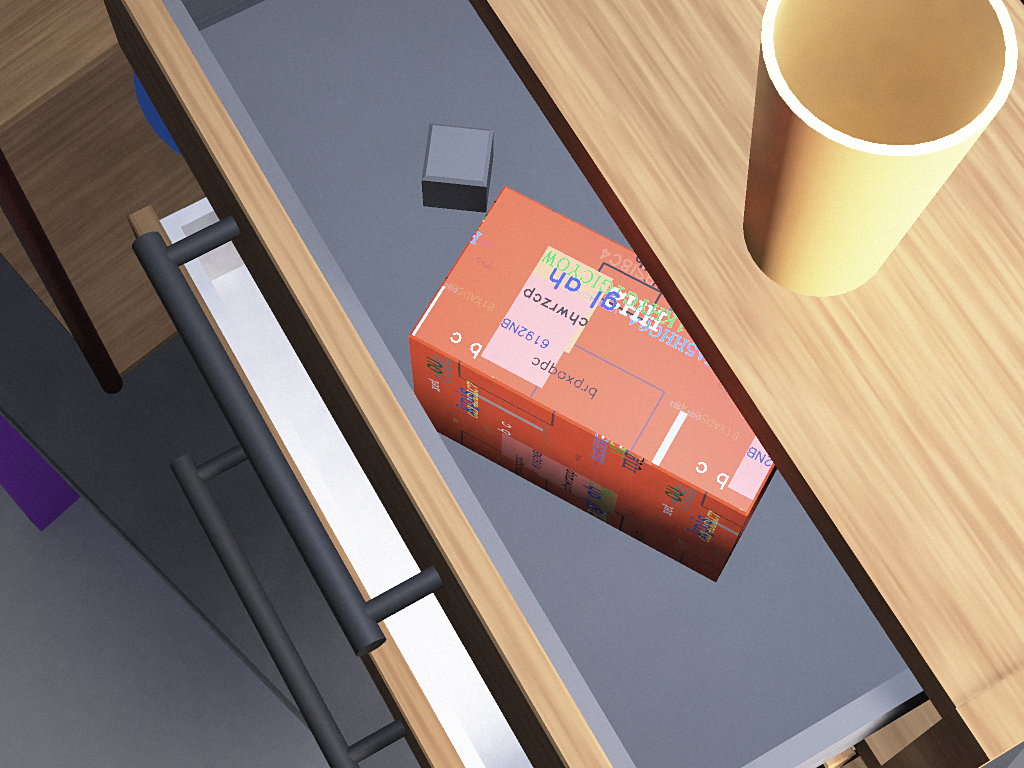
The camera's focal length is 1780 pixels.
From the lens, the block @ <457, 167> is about 65 centimeters away.
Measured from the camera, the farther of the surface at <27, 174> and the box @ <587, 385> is the surface at <27, 174>.
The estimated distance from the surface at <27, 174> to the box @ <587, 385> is 69 centimeters.
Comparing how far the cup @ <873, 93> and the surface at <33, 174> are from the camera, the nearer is the cup @ <873, 93>.
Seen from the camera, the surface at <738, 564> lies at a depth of 62 centimeters.
